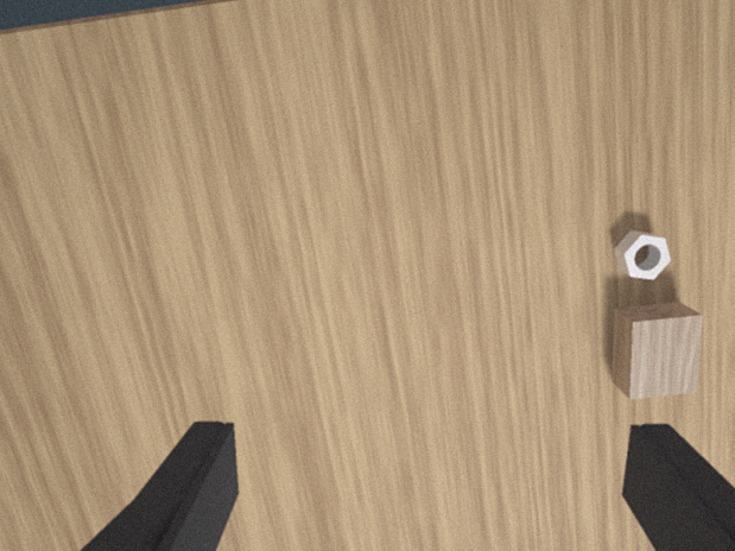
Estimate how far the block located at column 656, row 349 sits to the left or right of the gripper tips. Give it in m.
right: 0.110 metres
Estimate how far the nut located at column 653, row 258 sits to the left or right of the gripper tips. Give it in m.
right: 0.111 metres
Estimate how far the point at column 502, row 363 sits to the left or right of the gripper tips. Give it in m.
right: 0.044 metres
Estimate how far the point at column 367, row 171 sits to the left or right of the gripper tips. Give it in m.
left: 0.019 metres
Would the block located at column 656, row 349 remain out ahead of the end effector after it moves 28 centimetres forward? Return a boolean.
false
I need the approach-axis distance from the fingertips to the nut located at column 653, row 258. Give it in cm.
13.7 centimetres
